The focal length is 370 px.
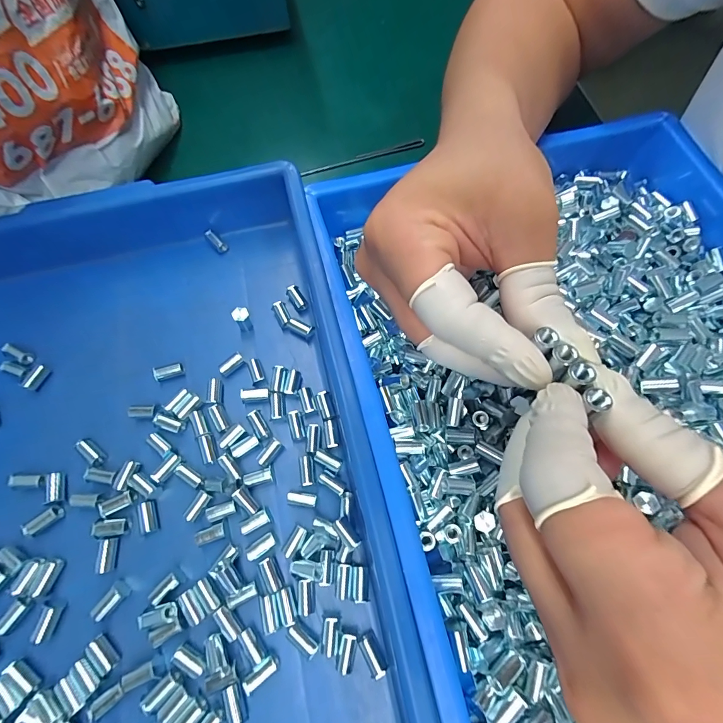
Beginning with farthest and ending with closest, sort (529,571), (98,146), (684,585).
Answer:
(98,146) > (529,571) > (684,585)

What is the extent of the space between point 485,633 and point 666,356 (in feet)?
0.586

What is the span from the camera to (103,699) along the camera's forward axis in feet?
0.573

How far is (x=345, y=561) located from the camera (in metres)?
0.198

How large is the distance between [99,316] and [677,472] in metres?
0.328

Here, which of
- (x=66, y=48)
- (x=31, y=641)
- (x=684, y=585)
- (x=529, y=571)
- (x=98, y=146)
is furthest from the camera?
(x=98, y=146)

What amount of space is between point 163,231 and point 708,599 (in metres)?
0.328

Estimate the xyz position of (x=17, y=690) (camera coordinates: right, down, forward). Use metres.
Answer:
(-0.165, 0.158, 0.176)

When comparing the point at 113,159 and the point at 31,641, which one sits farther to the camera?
the point at 113,159

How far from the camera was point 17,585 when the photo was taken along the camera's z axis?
0.627 ft

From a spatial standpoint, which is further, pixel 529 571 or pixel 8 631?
pixel 8 631

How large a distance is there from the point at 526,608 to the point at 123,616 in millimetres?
202

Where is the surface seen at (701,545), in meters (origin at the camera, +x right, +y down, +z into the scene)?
(0.089, 0.048, 0.096)

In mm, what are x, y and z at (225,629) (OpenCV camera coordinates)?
(-69, 135, 185)

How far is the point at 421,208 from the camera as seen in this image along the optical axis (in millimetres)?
140

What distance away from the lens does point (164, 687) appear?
177 millimetres

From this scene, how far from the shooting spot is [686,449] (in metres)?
0.108

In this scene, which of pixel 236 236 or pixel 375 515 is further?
pixel 236 236

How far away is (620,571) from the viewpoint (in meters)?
0.081

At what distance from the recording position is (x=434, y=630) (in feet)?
0.539

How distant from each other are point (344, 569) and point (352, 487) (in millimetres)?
41

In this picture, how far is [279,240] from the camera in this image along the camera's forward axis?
289mm

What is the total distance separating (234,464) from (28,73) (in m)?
0.253
